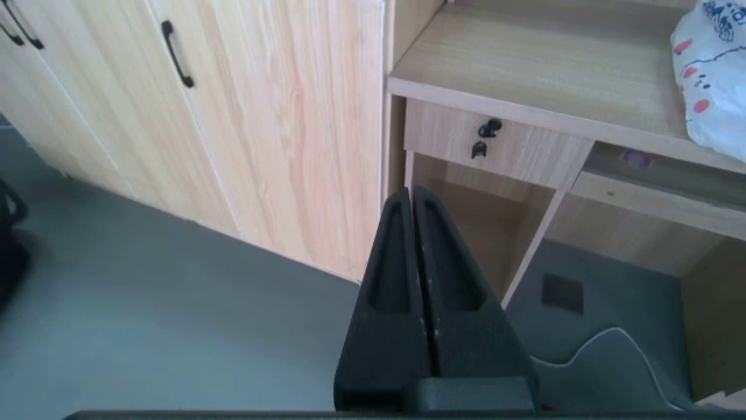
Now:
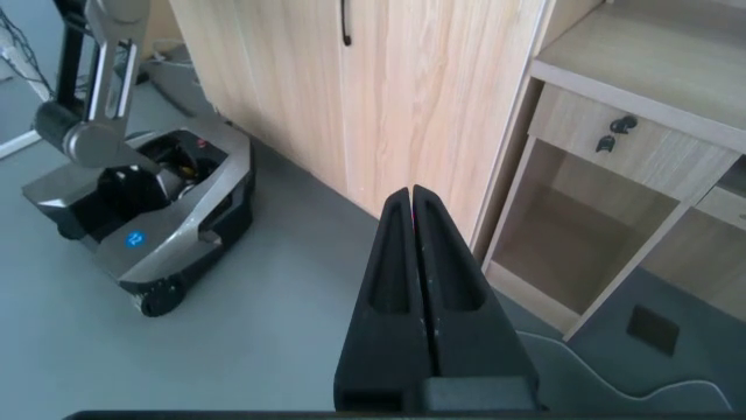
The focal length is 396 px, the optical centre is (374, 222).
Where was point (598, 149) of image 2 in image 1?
[474, 155]
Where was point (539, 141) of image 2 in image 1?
[417, 155]
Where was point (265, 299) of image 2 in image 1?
[171, 384]
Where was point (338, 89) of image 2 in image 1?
[196, 133]
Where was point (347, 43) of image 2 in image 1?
[190, 85]
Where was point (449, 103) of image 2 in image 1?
[318, 131]
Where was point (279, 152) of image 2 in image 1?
[153, 207]
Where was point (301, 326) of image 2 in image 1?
[221, 402]
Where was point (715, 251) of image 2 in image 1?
[595, 209]
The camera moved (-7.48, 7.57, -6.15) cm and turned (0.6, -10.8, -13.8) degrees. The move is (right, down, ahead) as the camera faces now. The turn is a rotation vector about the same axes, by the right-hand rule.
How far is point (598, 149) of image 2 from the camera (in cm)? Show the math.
In image 1: (474, 155)
Lens distortion: small
With the camera's turn undone = (474, 155) rotated by (-0.6, 10.8, 13.8) degrees = (572, 192)
Parallax in y = 192 - 149 = 43 px
Pixels from centre = 192 - 222 = -30 px
Depth = (focal length × move down - pixels from centre × move ahead) / parallax = (396 × 7.57 - (-30) × (-6.15)) / 43 = (2997.72 - 184.5) / 43 = 2813.22 / 43 = 65.4 cm
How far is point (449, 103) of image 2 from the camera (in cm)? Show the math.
In image 1: (318, 131)
Lens distortion: small
With the camera's turn undone = (318, 131) rotated by (-0.6, 10.8, 13.8) degrees = (415, 134)
Parallax in x = 415 - 449 = -34 px
Pixels from centre = 415 - 374 = 41 px
Depth = (focal length × move right - pixels from centre × move ahead) / parallax = (396 × (-7.48) - 41 × (-6.15)) / (-34) = (-2962.08 - (-252.15)) / (-34) = -2709.93 / (-34) = 79.7 cm
